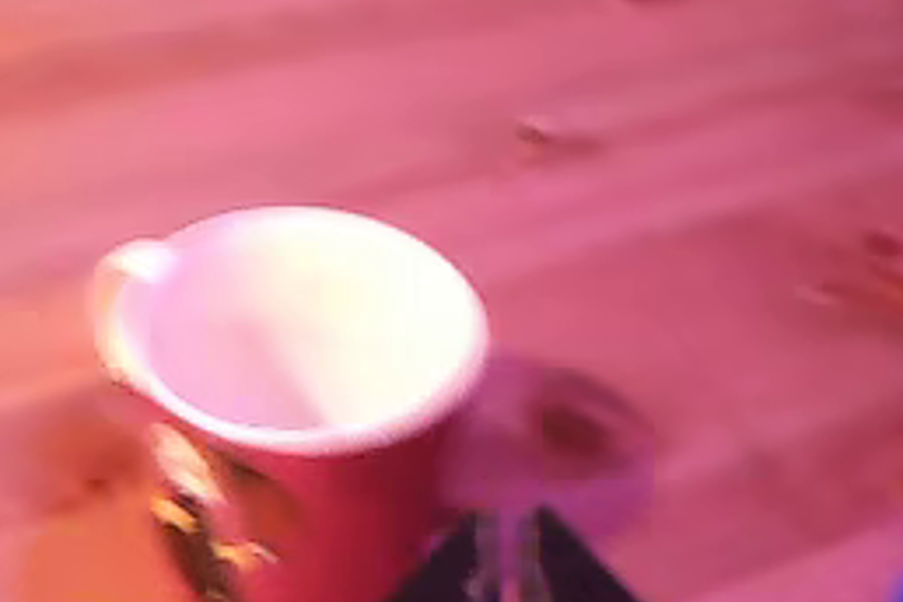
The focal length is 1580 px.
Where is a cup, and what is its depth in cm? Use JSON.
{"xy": [302, 348], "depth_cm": 41.2}
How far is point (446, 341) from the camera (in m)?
0.376
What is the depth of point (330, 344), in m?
0.411
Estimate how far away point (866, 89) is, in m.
0.623
